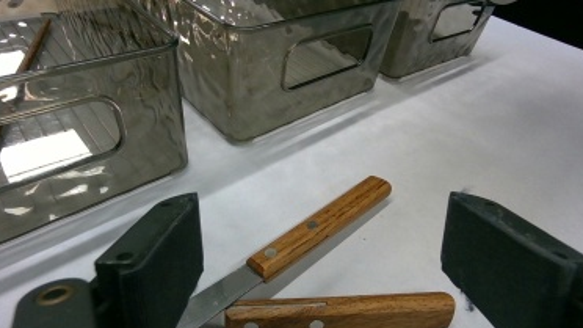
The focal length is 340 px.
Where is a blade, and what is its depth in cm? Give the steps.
Position in the image: (221, 294)
Edge pixels: (201, 292), (215, 313)
Size in the image = sqrt((215 - 201)^2 + (313 - 292)^2) = 25 px
Physical size ≈ 1.0 cm
Distance = focal length * physical size / size in the image = 340 * 1.0 / 25 = 13.6 cm
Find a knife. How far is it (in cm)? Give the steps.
Position in the image: (317, 228)
Edge pixels: (266, 245), (283, 270)
Size in the image = sqrt((283 - 266)^2 + (270 - 245)^2) = 30 px
Physical size ≈ 1.4 cm
Distance = focal length * physical size / size in the image = 340 * 1.4 / 30 = 15.9 cm
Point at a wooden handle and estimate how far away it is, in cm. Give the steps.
Position in the image: (287, 248)
Edge pixels: (312, 215), (328, 238)
Size in the image = sqrt((328 - 312)^2 + (238 - 215)^2) = 28 px
Physical size ≈ 1.4 cm
Distance = focal length * physical size / size in the image = 340 * 1.4 / 28 = 17.0 cm
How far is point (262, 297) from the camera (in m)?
0.15
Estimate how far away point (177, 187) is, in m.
0.19
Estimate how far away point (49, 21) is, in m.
0.30
